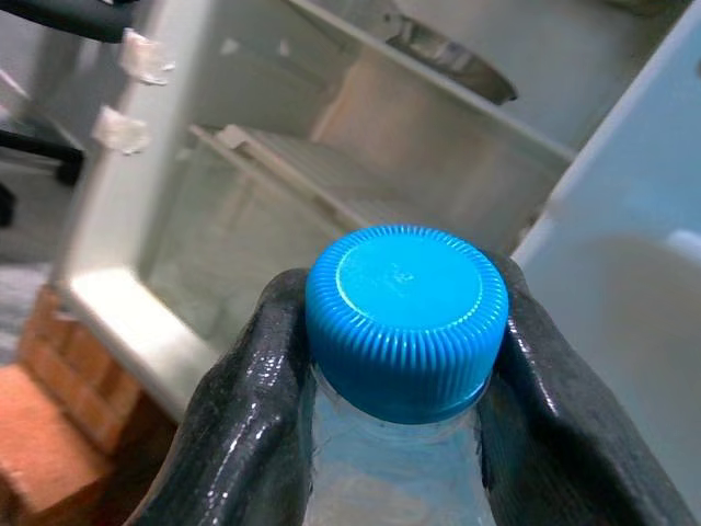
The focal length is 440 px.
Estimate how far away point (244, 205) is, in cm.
50.6
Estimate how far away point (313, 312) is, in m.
0.068
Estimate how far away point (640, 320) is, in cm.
16.0
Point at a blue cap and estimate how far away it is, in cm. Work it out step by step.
Pixel: (408, 304)
Endpoints: (306, 307), (500, 340)
Size in the image = sqrt((500 - 306)^2 + (340 - 307)^2) = 197 px
Physical size ≈ 2.9 cm
Depth = focal length * physical size / size in the image = 440 * 2.9 / 197 = 6.5 cm
